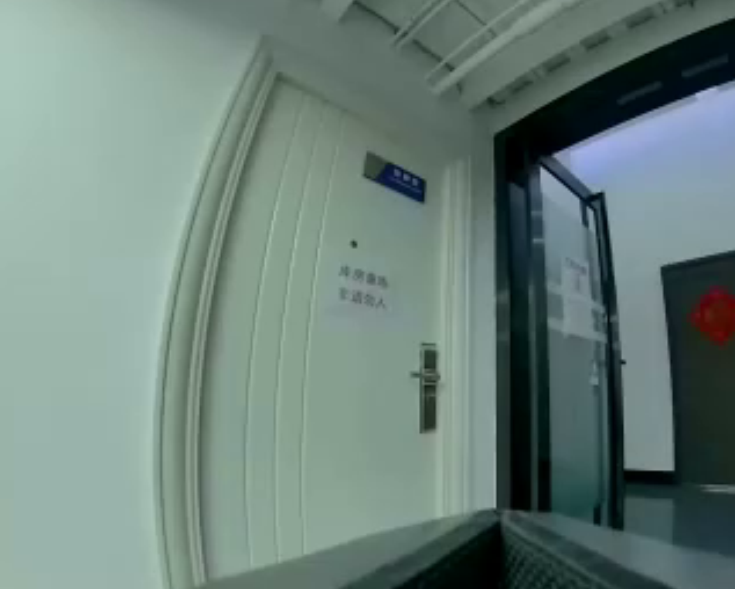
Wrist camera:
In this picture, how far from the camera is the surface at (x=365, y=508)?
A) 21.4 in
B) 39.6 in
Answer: B)
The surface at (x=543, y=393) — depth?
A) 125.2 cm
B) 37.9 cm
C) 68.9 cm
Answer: A)
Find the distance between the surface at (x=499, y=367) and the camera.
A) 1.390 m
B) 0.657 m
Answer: A)
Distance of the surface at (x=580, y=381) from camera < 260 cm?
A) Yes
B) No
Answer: A)
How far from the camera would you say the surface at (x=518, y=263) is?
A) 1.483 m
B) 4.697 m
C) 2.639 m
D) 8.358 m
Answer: A)
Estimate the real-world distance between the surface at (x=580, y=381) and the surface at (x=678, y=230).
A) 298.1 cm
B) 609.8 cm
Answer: A)
